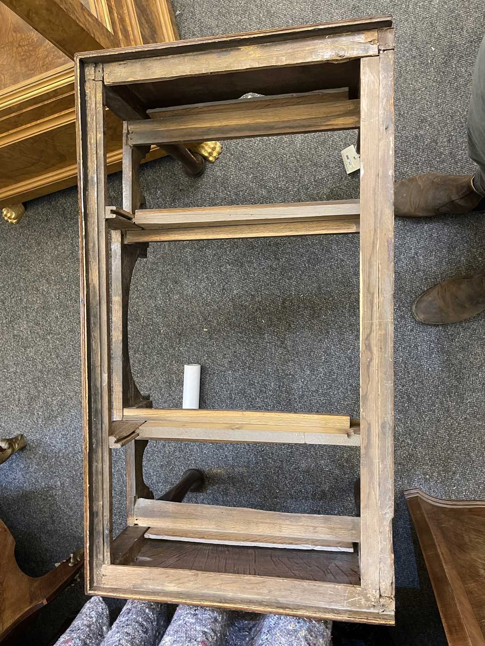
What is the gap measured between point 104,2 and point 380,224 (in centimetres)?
93

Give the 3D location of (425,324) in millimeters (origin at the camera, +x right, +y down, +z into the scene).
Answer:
(584, 5, 1287)

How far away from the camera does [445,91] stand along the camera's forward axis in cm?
128

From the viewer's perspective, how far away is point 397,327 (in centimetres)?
130

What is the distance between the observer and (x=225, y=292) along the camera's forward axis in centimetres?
143

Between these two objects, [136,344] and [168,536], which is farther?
[136,344]

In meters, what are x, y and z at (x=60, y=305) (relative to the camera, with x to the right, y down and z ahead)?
(-0.69, -0.06, 1.54)

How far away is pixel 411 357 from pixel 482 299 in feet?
0.87

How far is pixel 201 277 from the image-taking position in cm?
145

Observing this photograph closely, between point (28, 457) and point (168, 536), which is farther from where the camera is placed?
point (28, 457)

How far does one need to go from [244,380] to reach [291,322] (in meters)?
0.26

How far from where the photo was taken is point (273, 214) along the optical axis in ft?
2.62

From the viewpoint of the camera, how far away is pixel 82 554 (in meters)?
1.39

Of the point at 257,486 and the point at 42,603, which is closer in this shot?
the point at 42,603

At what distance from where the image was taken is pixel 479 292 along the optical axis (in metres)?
1.18

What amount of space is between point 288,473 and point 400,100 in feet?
4.20

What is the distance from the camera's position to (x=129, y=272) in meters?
0.95

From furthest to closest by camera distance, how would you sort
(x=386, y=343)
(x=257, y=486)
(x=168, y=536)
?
(x=257, y=486) > (x=168, y=536) > (x=386, y=343)

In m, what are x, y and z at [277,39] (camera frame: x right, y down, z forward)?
(0.06, -0.48, 0.69)

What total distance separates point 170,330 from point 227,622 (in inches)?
34.7

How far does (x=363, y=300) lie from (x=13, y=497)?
1.58 metres

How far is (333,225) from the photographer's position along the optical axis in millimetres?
887

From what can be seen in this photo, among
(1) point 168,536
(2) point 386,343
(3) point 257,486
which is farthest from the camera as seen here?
(3) point 257,486
